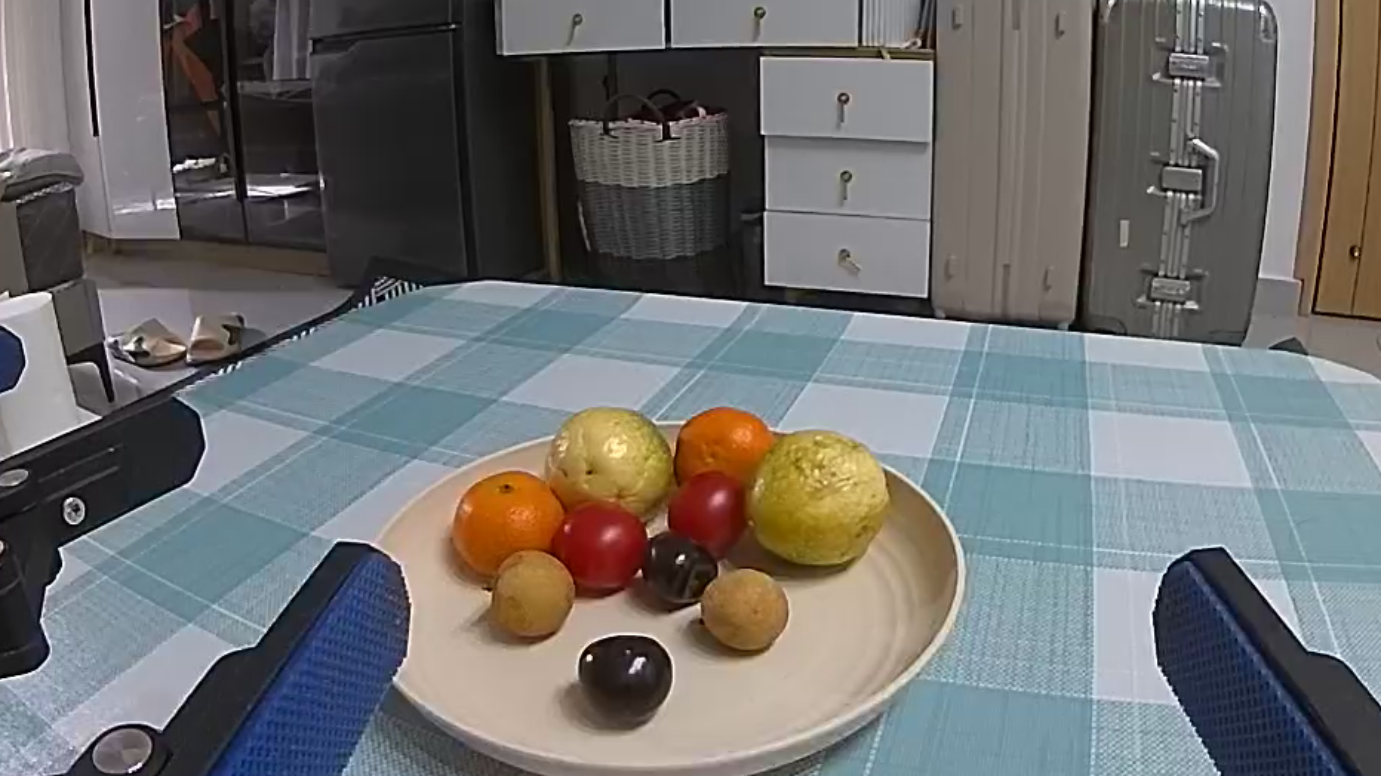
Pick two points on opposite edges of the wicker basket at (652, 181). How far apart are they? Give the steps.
Real span: about 34.6 cm
Edges: (577, 176), (728, 176)
Span in pixels = 728 - 577 = 151 px
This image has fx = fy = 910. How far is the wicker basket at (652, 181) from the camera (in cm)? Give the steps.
Depth = focal length * real span / span in pixels = 910 * 34.6 / 151 = 208.5 cm
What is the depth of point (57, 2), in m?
2.487
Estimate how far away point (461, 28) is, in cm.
196.9
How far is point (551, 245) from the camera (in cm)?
223.4
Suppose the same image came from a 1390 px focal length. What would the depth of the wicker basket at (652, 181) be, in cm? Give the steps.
Depth = focal length * real span / span in pixels = 1390 * 34.6 / 151 = 318.5 cm
